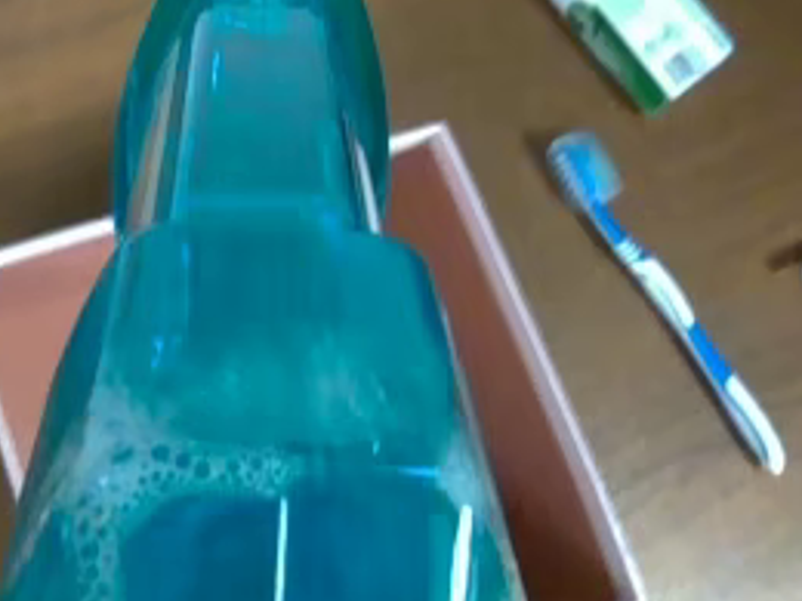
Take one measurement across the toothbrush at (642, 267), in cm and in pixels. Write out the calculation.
Actual span ≈ 19.0 cm
Endpoints: (563, 136), (768, 473)
Span in the image = √((768 − 563)² + (473 − 136)²) = 394 px
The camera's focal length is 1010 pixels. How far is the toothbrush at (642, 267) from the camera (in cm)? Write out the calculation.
Depth = focal length × actual span / span in the image = 1010 × 19.0 / 394 = 48.7 cm
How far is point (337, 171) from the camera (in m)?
0.099
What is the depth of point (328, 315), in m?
0.078
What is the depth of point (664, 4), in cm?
50.7
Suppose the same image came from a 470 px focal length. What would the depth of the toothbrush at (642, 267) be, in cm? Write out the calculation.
Depth = focal length × actual span / span in the image = 470 × 19.0 / 394 = 22.7 cm
